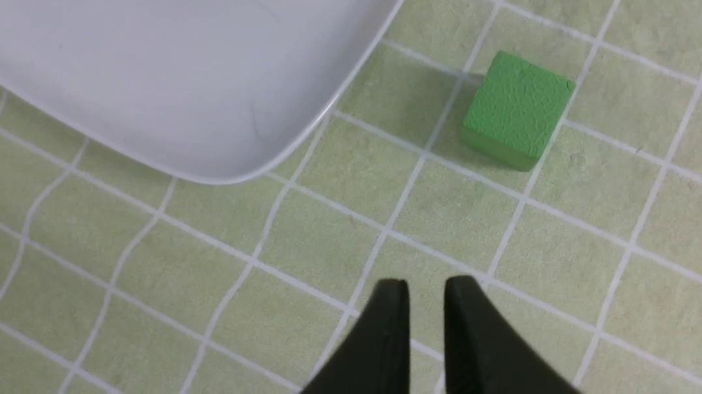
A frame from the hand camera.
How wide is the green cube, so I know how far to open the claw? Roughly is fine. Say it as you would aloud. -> three centimetres
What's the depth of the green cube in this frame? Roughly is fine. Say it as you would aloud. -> twenty-four centimetres
